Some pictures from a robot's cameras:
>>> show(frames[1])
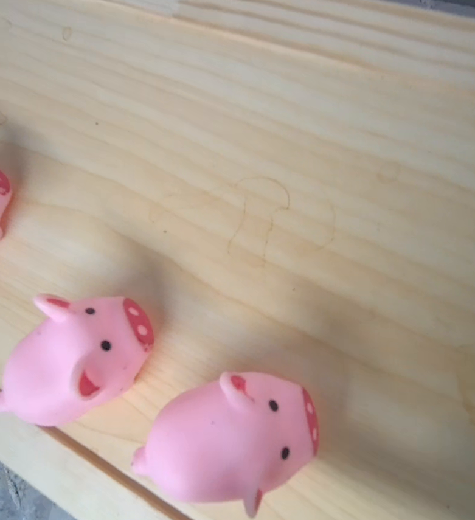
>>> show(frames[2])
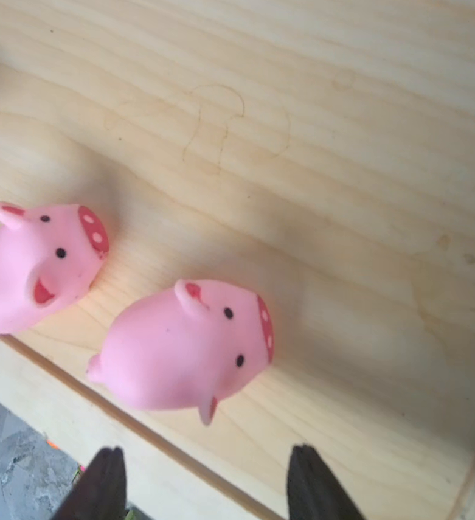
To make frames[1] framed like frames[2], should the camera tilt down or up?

down

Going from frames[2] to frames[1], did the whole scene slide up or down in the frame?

down

